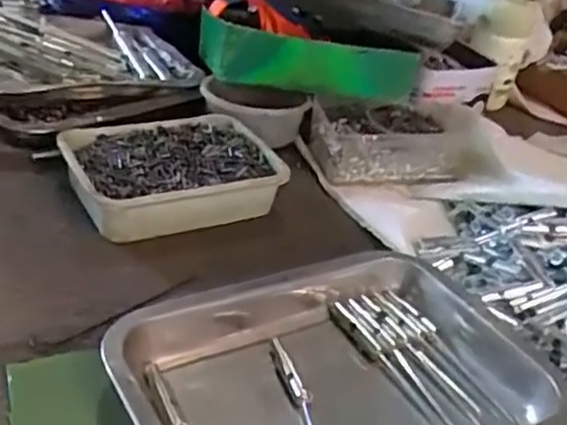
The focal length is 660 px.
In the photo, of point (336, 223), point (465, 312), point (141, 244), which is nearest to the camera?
point (465, 312)

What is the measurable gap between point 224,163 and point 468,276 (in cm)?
23.0

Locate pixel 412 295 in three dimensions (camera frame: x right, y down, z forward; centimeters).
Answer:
(9.9, 6.4, 50.9)

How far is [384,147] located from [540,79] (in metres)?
0.385

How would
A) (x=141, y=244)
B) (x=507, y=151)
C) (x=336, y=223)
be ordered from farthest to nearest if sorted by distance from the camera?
1. (x=507, y=151)
2. (x=336, y=223)
3. (x=141, y=244)

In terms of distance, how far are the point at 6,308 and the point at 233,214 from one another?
0.195 meters

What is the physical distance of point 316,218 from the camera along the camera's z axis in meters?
0.595

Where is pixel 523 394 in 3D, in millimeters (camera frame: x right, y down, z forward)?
(155, 118, 427)

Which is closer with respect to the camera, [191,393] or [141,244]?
[191,393]

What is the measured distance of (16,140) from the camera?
0.600m

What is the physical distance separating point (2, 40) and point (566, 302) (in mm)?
578

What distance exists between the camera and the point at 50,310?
45.2cm

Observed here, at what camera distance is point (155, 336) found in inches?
15.92

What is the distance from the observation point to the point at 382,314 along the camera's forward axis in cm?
48.1

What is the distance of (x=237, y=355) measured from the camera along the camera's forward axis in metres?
0.438

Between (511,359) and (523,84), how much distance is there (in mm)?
571

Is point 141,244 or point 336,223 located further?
point 336,223

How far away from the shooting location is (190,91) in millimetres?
685

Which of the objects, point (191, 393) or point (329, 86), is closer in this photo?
point (191, 393)

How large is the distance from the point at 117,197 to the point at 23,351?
14.0cm

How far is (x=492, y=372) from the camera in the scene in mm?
446

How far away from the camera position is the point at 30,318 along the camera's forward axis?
445 mm

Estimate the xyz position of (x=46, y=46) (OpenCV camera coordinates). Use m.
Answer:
(-0.247, -0.173, 0.696)
